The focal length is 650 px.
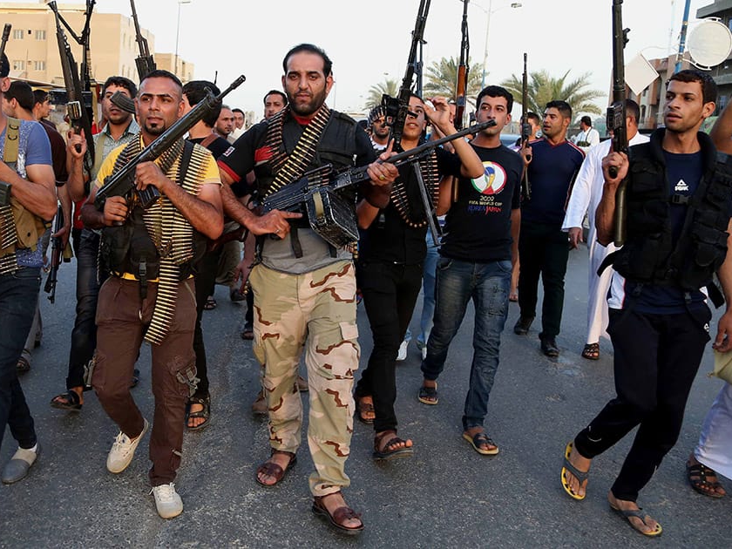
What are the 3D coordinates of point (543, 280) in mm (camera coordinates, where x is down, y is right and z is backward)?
(55, 1742, -6467)

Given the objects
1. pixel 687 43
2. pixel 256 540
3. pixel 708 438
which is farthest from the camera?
pixel 687 43

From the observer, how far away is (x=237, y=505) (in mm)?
3379

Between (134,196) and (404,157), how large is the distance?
1.35 m

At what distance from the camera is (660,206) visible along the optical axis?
3.30 meters

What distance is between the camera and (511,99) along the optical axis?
4.60 metres

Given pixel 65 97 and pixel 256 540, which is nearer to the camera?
pixel 256 540

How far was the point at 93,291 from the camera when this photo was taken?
438 centimetres

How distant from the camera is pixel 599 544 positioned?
324 centimetres

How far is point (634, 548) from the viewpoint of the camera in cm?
323

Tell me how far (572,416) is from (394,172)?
2.55 meters

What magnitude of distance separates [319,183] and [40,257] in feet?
4.91

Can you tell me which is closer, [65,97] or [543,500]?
[543,500]

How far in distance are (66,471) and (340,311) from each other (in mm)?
1788

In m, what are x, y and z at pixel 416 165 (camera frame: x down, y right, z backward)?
(-0.68, 0.31, -4.05)

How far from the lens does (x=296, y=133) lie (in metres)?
3.48

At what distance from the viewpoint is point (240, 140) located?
3.50 meters

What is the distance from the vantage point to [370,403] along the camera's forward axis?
457cm

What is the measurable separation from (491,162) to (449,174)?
1.00 ft

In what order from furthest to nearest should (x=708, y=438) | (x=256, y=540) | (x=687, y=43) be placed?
1. (x=687, y=43)
2. (x=708, y=438)
3. (x=256, y=540)

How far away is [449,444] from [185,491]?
1691mm

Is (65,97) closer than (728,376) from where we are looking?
No

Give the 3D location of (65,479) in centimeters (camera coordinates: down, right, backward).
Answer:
(111, -163, -352)
